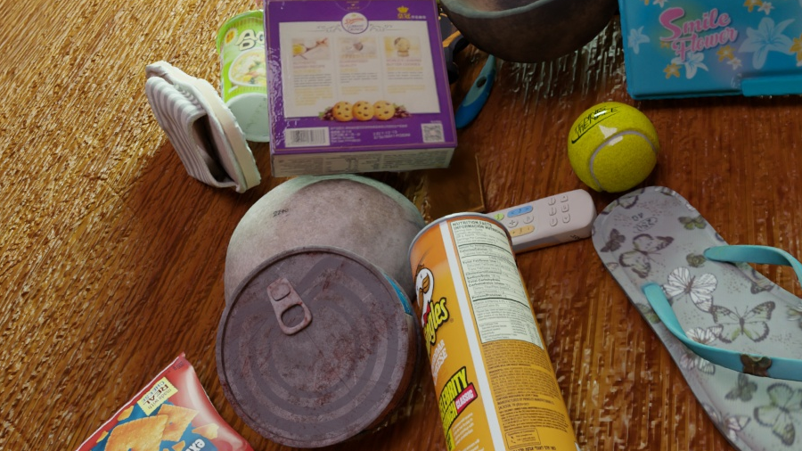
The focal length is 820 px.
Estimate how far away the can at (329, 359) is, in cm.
54.9
